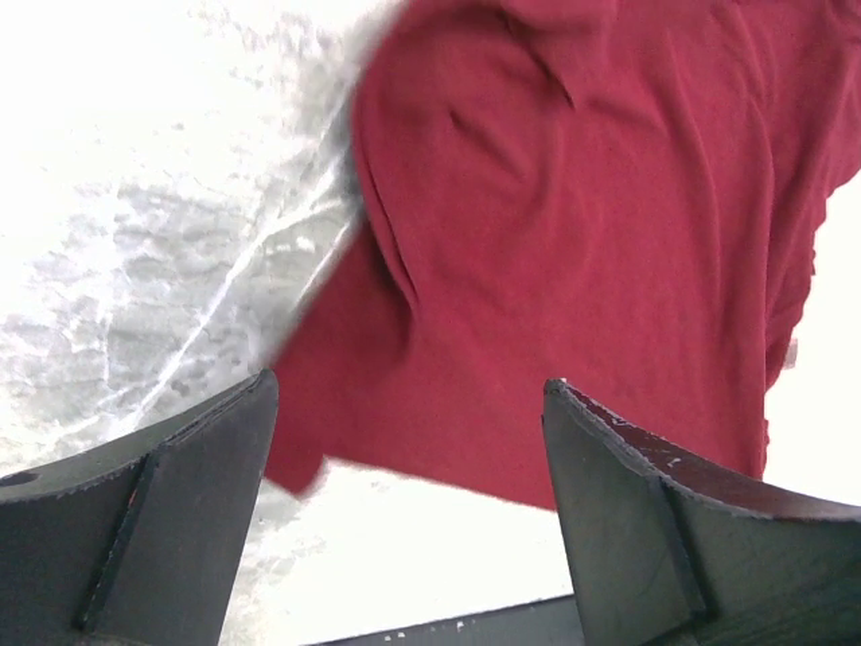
(1) Which way must you shift to be aligned with the red cloth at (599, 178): left or right?
A: left
B: right
Solution: B: right
(2) How much further along its pointing direction must the tool tip go to reach the level of the red cloth?
A: 9.5 centimeters
B: 38.7 centimeters
C: 4.7 centimeters
D: 19.2 centimeters
Solution: D: 19.2 centimeters
